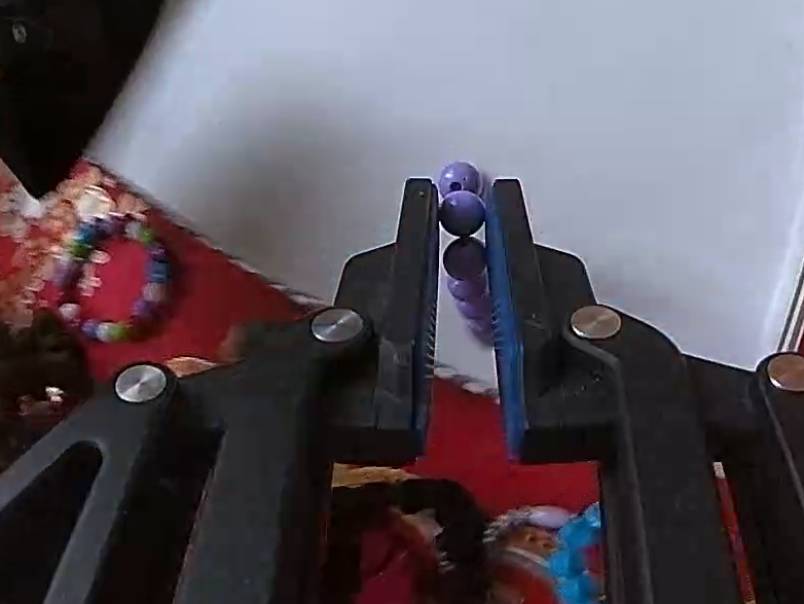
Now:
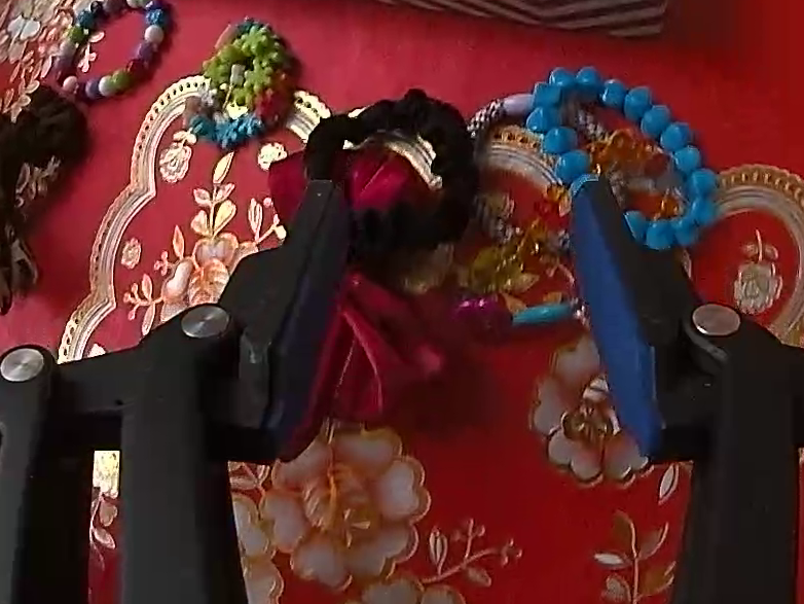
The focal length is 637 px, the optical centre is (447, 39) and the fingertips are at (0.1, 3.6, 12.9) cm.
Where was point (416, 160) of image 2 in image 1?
[428, 533]
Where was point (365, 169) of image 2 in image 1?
[373, 549]
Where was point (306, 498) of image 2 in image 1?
out of view
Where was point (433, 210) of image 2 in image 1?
out of view
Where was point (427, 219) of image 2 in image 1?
out of view
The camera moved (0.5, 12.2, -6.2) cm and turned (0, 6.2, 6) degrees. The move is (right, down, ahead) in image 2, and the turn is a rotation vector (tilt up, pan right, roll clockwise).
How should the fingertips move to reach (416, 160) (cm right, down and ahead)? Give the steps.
Match in image 1: (428, 533)
Lens distortion: too large to triangulate
Depth: about 22.5 cm
Right of the camera = (x - centre x) * depth / focal length = (416 - 447) * 22.5 / 637 = -1.1 cm
Down from the camera = (y - centre y) * depth / focal length = (160 - 39) * 22.5 / 637 = 4.3 cm
From the fingertips = (right, down, depth) - fingertips = (-1.1, 4.3, 22.5) - (0.1, 3.6, 12.9) = (-1.2, 0.7, 9.6) cm
Between the fingers? no
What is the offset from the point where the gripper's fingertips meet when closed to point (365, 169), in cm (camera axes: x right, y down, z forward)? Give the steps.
Match in image 1: (373, 549)
Lens distortion: too large to triangulate
Depth: about 21.4 cm
Right of the camera = (x - centre x) * depth / focal length = (365 - 447) * 21.4 / 637 = -2.8 cm
Down from the camera = (y - centre y) * depth / focal length = (169 - 39) * 21.4 / 637 = 4.4 cm
From the fingertips = (right, down, depth) - fingertips = (-2.8, 4.4, 21.4) - (0.1, 3.6, 12.9) = (-2.9, 0.8, 8.5) cm
Between the fingers? no
